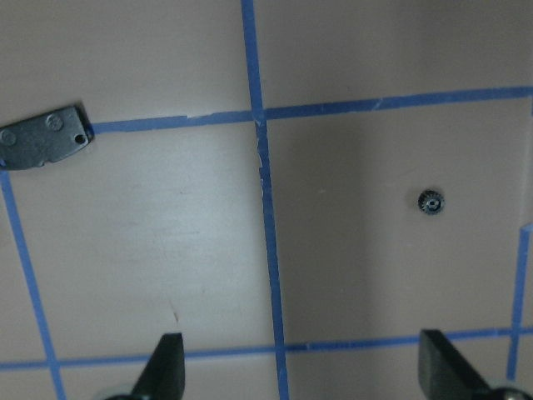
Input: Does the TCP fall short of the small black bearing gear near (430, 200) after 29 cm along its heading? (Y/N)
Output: N
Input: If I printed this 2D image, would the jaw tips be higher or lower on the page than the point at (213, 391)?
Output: Higher
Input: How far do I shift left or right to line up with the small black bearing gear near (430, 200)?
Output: Right by 13.3 cm
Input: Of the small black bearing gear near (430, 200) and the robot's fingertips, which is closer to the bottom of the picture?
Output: The robot's fingertips
